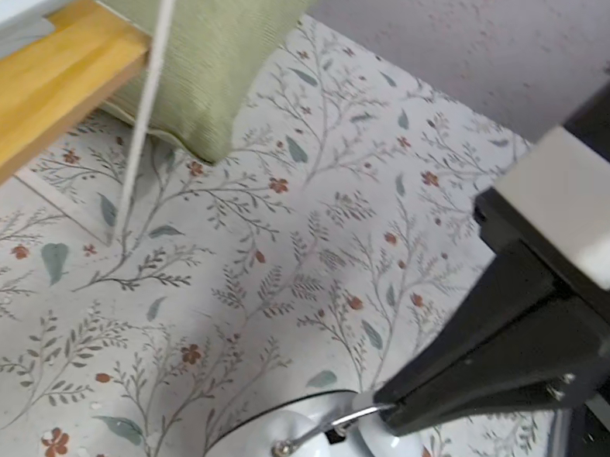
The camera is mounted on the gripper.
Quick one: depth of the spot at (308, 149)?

20.3 inches

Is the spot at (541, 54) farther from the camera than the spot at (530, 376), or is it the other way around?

the spot at (541, 54)

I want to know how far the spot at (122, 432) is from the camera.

11.5 inches

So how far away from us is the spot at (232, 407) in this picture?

13.1 inches

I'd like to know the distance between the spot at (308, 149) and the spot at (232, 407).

10.2 inches

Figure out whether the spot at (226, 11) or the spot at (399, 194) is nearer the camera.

the spot at (226, 11)

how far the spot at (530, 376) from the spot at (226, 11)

11.3 inches

